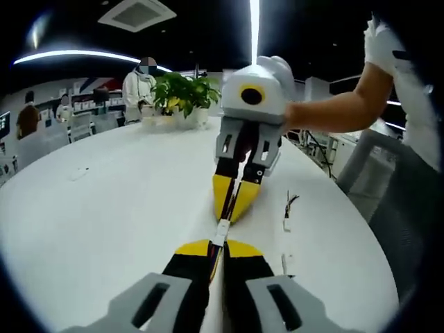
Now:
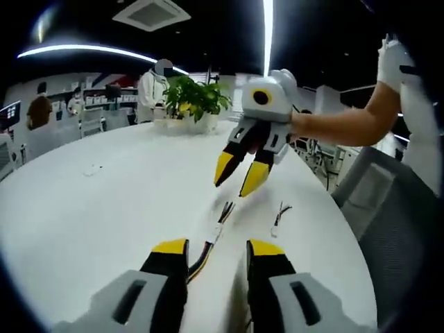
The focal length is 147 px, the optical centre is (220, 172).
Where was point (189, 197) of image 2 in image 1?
[183, 194]
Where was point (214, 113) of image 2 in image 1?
[204, 107]
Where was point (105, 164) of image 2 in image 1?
[92, 167]
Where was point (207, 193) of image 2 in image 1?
[203, 190]
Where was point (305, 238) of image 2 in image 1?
[319, 230]
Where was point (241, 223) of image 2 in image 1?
[247, 219]
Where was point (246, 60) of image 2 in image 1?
[233, 56]
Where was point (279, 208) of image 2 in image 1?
[286, 198]
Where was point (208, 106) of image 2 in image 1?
[197, 100]
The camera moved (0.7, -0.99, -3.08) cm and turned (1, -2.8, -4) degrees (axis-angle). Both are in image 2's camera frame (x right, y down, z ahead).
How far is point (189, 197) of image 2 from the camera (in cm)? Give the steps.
In image 1: (183, 194)
Lens distortion: small
Without the rotation = (183, 194) rotated by (-1, 2.8, 4) degrees = (189, 194)
Disparity in y = 194 - 197 = -3 px, too small to triangulate
Depth by eye ≈ 24.4 cm
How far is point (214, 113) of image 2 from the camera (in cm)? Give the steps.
In image 1: (204, 107)
Lens distortion: small
Without the rotation = (204, 107) rotated by (-1, 2.8, 4) degrees = (216, 110)
Disparity in y = 110 - 113 = -3 px, too small to triangulate
Depth by eye ≈ 73.9 cm
